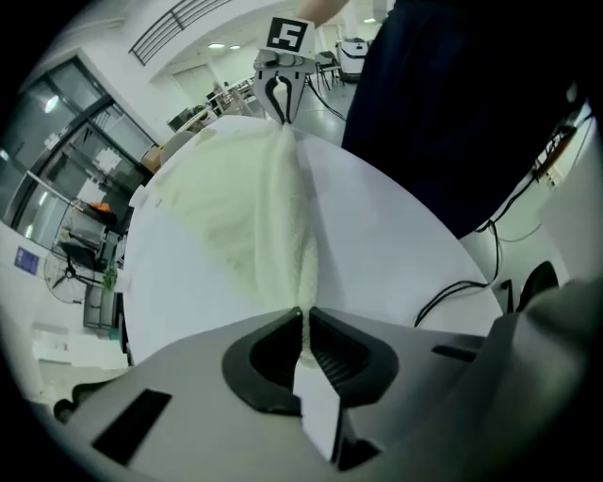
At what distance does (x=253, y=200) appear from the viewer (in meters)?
0.212

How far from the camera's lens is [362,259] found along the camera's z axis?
0.475ft

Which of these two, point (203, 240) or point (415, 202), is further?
point (203, 240)

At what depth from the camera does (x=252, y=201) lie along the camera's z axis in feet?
0.696

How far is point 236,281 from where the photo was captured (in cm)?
16.8

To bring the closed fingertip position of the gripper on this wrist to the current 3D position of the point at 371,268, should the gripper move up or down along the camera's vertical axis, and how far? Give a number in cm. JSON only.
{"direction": "up", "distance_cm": 2.3}

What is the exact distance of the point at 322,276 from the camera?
14.8 centimetres

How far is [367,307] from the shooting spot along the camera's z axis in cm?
12.5

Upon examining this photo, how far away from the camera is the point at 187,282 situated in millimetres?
188

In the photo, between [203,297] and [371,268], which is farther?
[203,297]

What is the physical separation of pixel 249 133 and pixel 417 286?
46.0 cm

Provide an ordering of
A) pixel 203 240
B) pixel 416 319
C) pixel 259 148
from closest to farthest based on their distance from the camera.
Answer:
pixel 416 319, pixel 203 240, pixel 259 148

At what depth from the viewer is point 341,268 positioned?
14.6 centimetres

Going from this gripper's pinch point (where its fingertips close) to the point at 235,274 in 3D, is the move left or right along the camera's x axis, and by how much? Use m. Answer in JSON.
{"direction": "left", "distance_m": 0.095}

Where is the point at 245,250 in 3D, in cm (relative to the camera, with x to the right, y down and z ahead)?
(-7.6, 1.5, 18.2)

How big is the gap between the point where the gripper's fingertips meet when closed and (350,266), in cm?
6.1

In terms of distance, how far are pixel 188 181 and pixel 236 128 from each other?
0.753 feet

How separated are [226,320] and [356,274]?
165 millimetres

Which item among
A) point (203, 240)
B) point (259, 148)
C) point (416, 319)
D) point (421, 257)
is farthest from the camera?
point (259, 148)

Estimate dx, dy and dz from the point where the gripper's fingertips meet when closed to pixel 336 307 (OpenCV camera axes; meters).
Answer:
(0.027, 0.015, 0.022)

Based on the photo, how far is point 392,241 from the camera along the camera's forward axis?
0.471ft

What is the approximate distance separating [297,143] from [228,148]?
20.0cm

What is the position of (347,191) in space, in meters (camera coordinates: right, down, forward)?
(0.061, -0.065, 0.181)

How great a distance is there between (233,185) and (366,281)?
0.264 metres

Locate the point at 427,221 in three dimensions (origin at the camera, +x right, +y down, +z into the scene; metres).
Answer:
(0.155, -0.022, 0.141)

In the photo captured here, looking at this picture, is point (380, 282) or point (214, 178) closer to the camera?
point (380, 282)

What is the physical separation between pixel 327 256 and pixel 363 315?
0.237 ft
